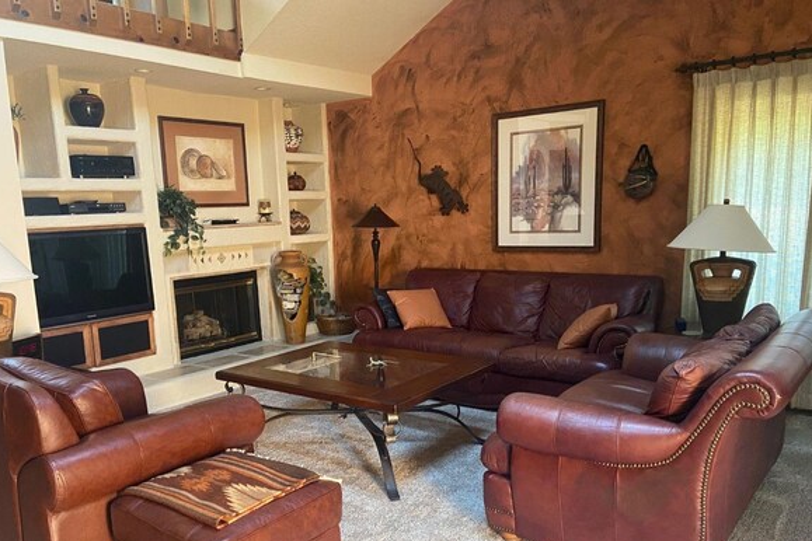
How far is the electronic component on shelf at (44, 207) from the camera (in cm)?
466.8
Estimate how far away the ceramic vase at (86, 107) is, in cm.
484.8
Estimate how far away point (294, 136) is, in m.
6.379
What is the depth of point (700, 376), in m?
2.328
